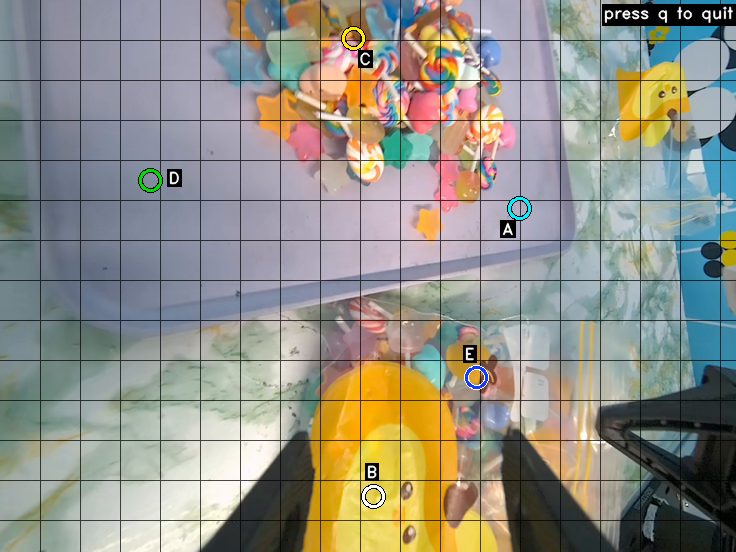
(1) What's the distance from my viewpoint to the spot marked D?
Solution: The spot marked D sits 15.9 centimeters from the camera.
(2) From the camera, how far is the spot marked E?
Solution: Looking through the camera, the spot marked E is about 19.9 centimeters away.
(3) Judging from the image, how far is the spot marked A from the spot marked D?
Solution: The vector from the spot marked A to the spot marked D has a length of 27.5 centimeters.
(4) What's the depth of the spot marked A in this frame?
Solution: The estimated depth of the spot marked A from the camera is 30.0 centimeters.
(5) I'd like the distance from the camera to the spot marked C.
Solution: The camera is separated from the spot marked C by 19.9 centimeters.
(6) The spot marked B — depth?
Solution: The estimated depth of the spot marked B from the camera is 17.6 centimeters.
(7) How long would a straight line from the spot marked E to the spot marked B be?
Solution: Measured in 3D, the distance from the spot marked E to the spot marked B is 8.0 centimeters.
